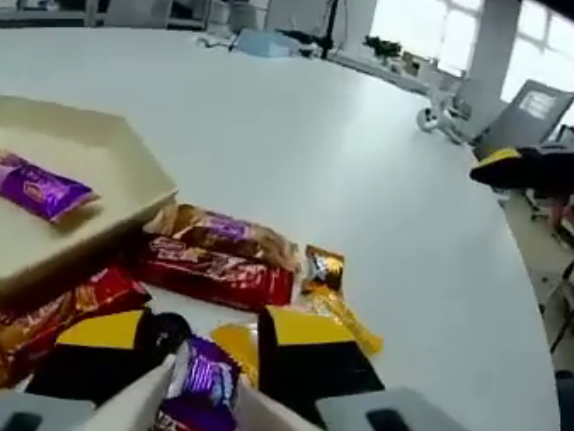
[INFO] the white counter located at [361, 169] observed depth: 0.41 metres
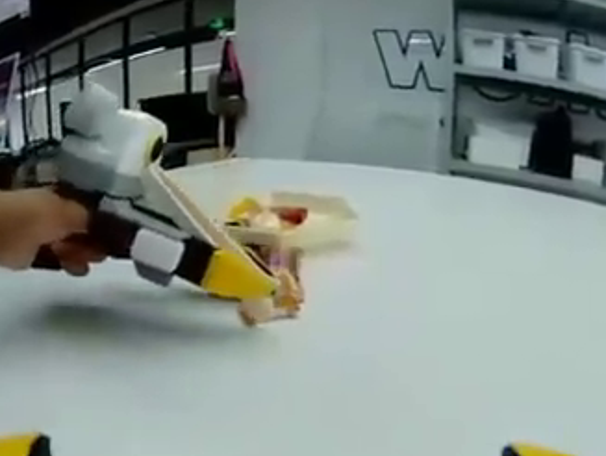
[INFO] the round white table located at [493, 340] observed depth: 0.26 metres
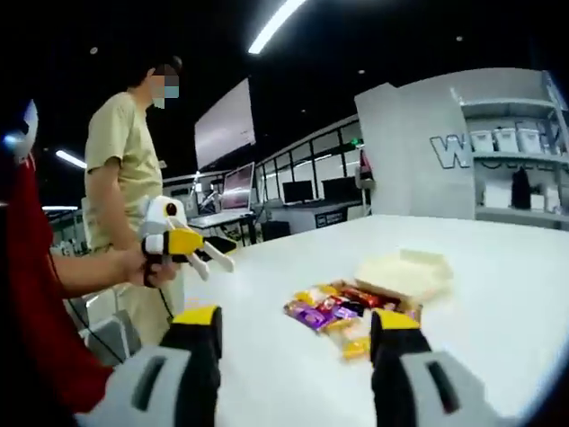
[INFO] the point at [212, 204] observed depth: 4.35 metres
